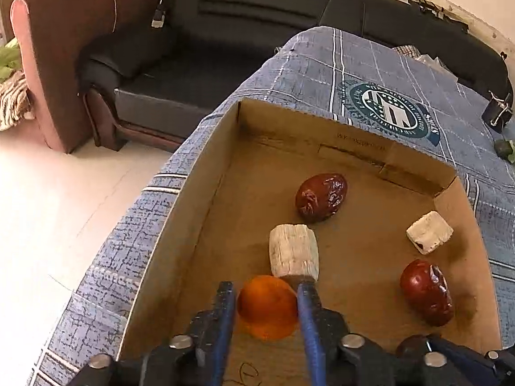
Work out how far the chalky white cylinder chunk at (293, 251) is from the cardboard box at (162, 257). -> approximately 2.6 inches
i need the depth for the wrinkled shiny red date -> approximately 5.5 inches
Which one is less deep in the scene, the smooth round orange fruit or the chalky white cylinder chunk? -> the smooth round orange fruit
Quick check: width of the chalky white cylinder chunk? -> approximately 1.0 inches
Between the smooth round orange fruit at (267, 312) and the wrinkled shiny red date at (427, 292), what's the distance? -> approximately 3.9 inches
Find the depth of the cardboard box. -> approximately 4.7 inches
